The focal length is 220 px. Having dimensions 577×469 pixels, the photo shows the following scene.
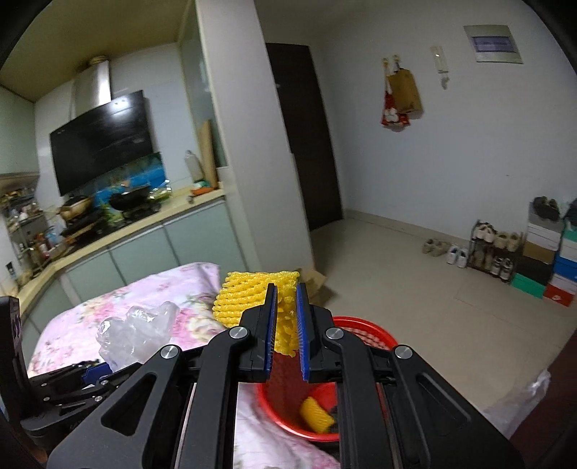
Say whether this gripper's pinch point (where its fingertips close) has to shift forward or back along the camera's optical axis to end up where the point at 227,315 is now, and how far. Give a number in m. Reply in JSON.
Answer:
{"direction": "forward", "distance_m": 0.019}

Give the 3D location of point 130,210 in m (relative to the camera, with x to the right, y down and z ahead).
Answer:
(-1.010, -0.172, 1.176)

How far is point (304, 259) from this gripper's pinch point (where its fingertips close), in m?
1.154

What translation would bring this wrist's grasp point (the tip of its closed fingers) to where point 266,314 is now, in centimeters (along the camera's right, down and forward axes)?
(-1.0, -0.2, -3.5)

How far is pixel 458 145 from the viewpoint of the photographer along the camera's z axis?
3.722 feet

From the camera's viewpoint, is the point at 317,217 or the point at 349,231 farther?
the point at 317,217

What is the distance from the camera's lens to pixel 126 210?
1.155 meters

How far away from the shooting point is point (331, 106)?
1.985 m

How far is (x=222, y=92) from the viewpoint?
31.94 inches

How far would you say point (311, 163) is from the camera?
7.137ft

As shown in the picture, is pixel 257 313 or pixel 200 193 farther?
pixel 200 193

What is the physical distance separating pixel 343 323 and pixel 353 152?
2.073m

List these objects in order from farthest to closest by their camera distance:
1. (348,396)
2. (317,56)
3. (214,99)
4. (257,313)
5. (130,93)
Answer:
1. (317,56)
2. (130,93)
3. (214,99)
4. (257,313)
5. (348,396)

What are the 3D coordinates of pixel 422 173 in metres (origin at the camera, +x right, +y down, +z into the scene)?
(1.108, -0.521, 1.520)

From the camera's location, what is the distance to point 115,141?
3.644ft

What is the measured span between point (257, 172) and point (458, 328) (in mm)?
1304

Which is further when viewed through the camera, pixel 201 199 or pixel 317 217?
pixel 317 217

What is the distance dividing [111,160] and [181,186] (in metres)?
0.620

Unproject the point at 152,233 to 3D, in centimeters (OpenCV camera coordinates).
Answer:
(-73.2, -1.7, 105.2)

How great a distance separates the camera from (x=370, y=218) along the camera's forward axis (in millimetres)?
2229

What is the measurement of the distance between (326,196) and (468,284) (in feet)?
5.534

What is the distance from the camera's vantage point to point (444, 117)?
1.127m

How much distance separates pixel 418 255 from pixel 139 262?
1.903 metres

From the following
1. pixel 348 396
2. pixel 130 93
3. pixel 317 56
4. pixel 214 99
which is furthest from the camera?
pixel 317 56

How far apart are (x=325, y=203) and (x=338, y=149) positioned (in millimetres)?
610

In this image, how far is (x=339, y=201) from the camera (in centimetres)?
247.4

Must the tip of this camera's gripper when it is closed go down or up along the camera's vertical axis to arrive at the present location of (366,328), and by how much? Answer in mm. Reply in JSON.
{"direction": "down", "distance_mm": 107}
